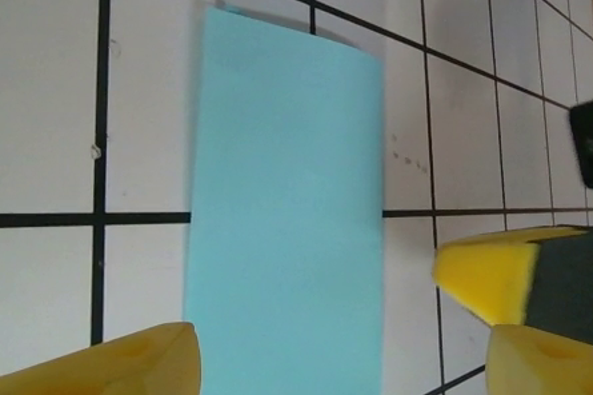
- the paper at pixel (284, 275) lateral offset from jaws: 22 mm left.
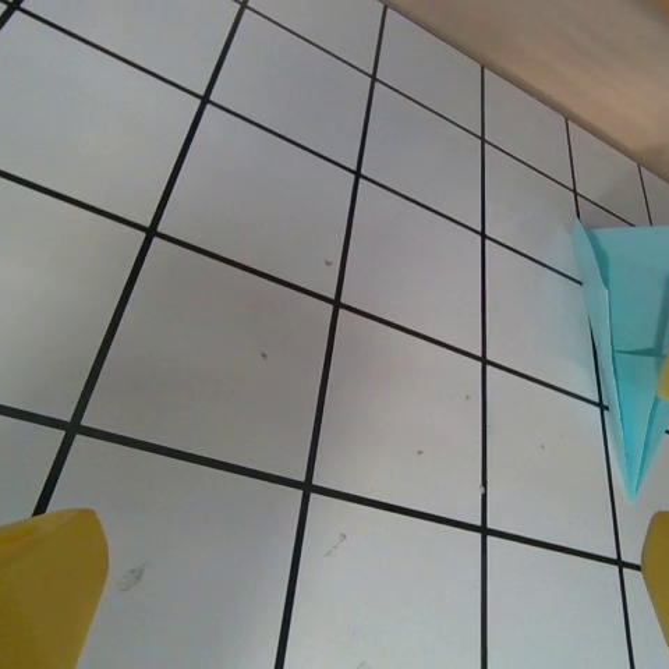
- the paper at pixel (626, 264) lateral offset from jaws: 198 mm right.
